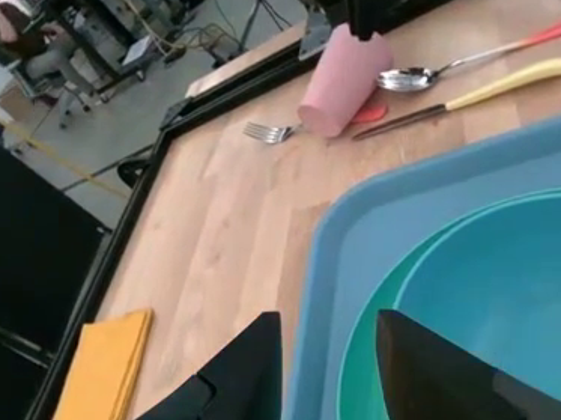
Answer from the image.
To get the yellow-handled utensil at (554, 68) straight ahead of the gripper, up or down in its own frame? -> Move the gripper up.
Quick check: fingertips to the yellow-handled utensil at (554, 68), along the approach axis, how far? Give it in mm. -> 346 millimeters in the pointing direction.
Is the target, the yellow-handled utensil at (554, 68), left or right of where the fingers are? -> The answer is right.
